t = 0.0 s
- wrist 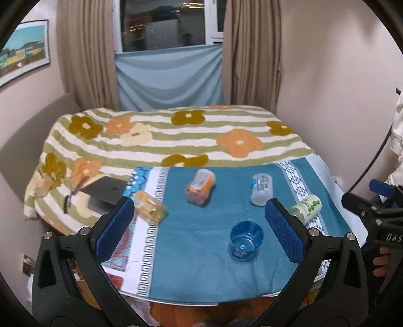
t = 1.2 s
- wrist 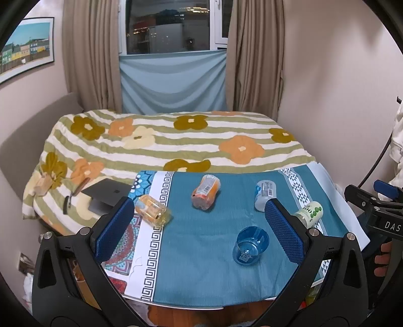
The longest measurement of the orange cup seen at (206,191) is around 4.0 in.
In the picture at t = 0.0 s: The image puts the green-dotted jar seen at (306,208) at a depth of 11.6 in.
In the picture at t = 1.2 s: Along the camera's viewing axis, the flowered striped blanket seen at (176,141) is 39.6 in out.
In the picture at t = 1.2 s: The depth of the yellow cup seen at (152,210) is 13.2 in.
